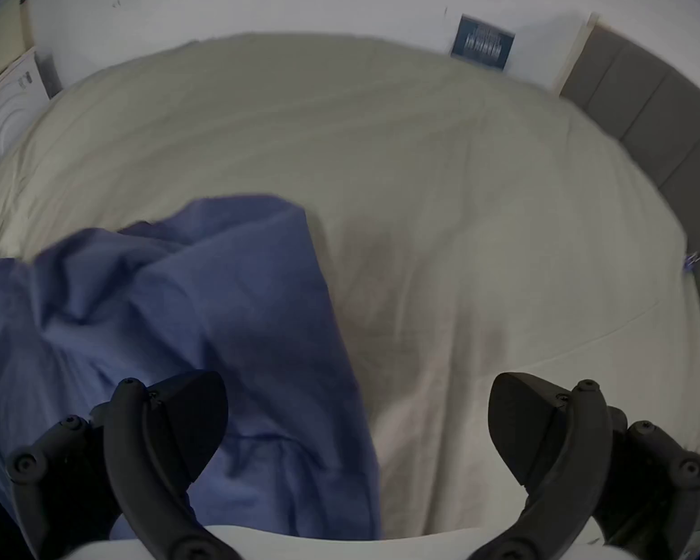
| the spot at <314, 66> camera range (cm) | 27.7 |
| range to the spot at <307, 393> (cm) | 10.6 |
| closer to camera (the spot at <328, 302> vs the spot at <365, 174>) | spot at <328, 302> |
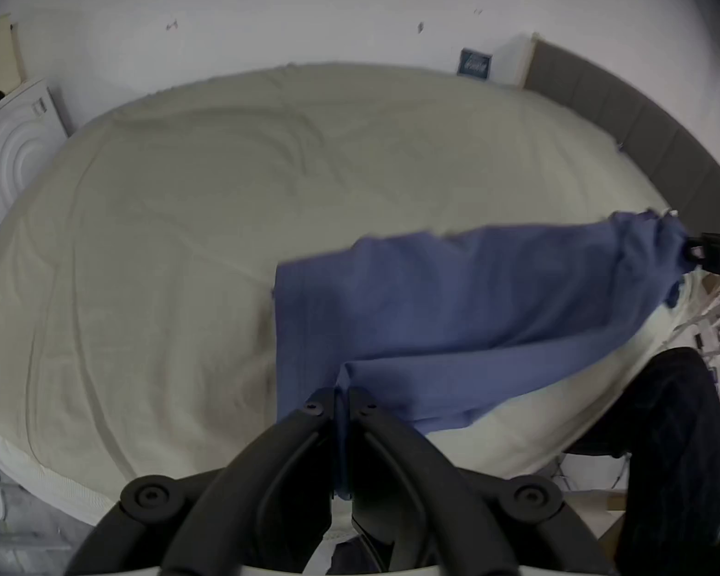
| the spot at <545, 178> camera range (cm) | 34.4 |
| range to the spot at <137, 301> (cm) | 17.4 |
| closer to camera (the spot at <309, 298> vs the spot at <202, 160>) | spot at <309, 298> |
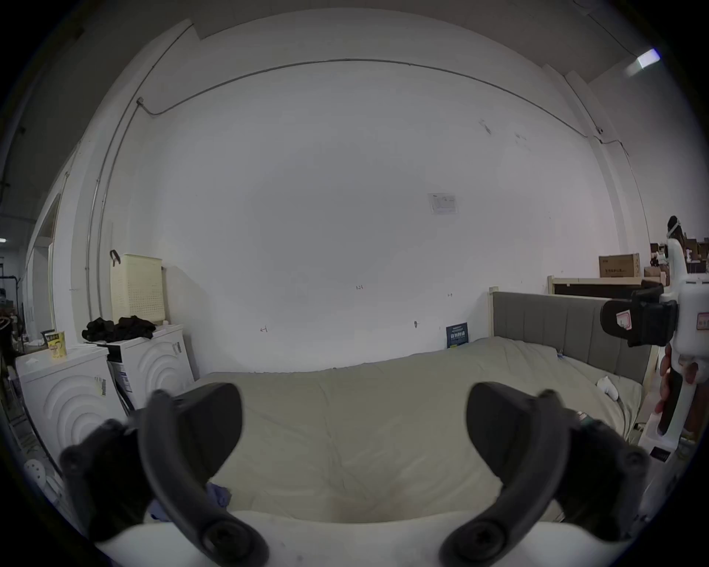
| the spot at <463, 310> camera range (cm) | 136.0 |
| range to the spot at <517, 368> (cm) | 73.5 |
| closer to camera (the spot at <265, 201> vs the spot at <452, 449>) | spot at <452, 449> |
